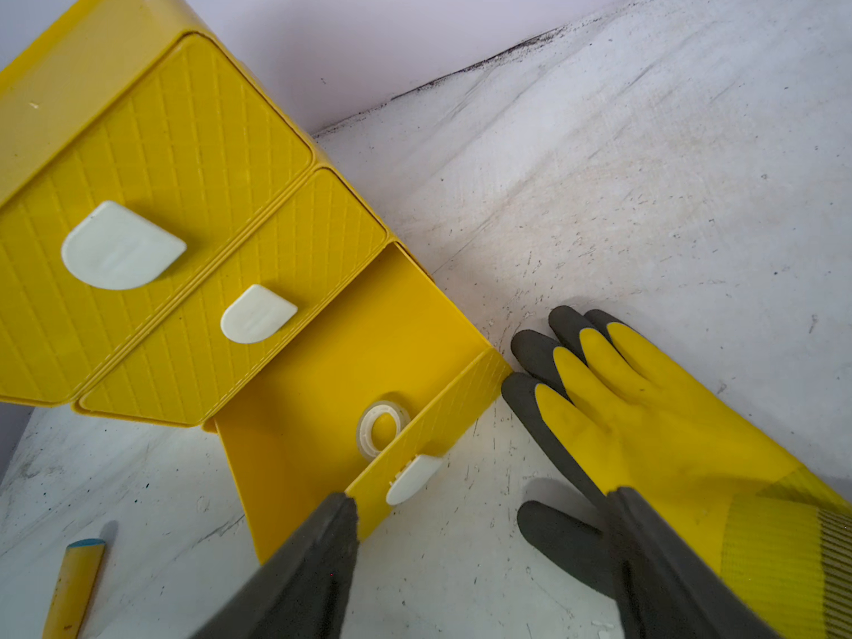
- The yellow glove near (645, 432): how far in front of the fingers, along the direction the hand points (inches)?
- 3.8in.
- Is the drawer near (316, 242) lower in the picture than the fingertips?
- No.
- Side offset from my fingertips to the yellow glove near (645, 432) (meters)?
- That's 0.094m to the right.
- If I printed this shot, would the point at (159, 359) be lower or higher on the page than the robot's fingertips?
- In the shot, the point at (159, 359) appears higher than the robot's fingertips.
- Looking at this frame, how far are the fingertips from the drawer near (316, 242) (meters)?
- Around 0.192m, I'd say.
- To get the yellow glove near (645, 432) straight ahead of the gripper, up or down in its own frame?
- The gripper should go down.
